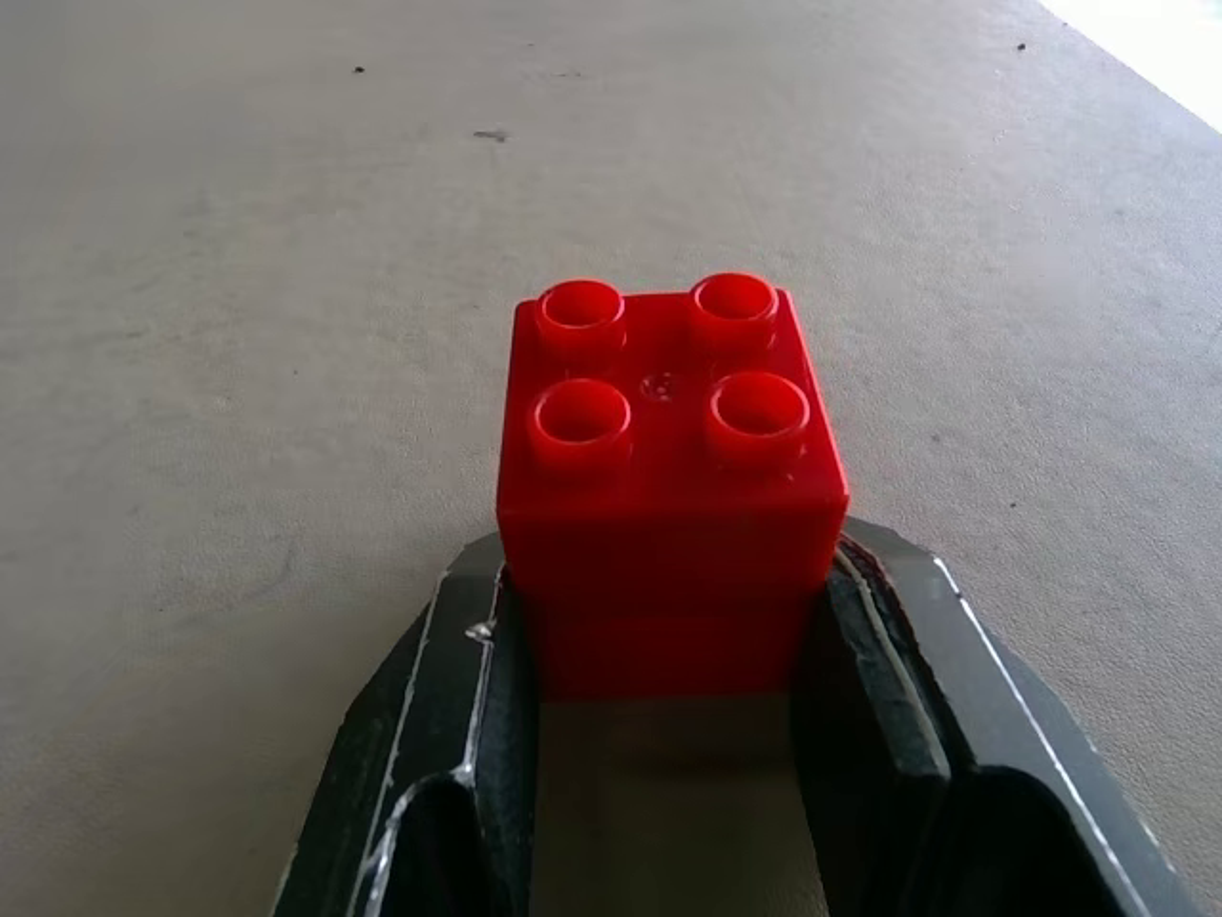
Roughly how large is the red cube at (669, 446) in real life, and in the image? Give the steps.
True span ≈ 4.5 cm
Edges: (662, 292), (682, 696)
Span in pixels = √((682 - 662)² + (696 - 292)²) = 404 px
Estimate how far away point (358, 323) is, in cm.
14.4
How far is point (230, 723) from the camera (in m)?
0.092
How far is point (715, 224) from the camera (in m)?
0.159
